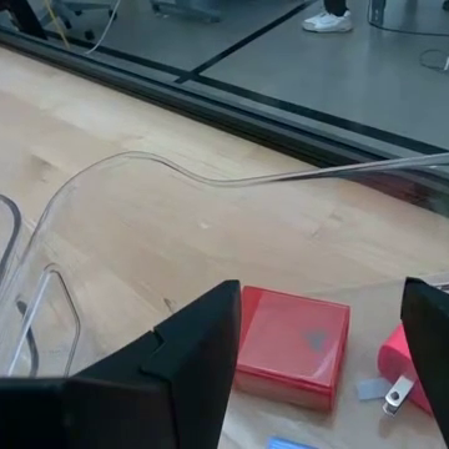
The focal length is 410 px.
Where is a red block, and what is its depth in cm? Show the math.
Location: (292, 343)
Endpoints: (277, 400), (298, 296)
Apparent size = sqrt((298 - 277)^2 + (400 - 296)^2) = 106 px
Physical size: about 4.9 cm
Distance = focal length * physical size / apparent size = 410 * 4.9 / 106 = 19.0 cm
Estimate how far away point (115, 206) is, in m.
0.303
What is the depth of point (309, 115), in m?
1.861
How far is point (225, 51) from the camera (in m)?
2.408
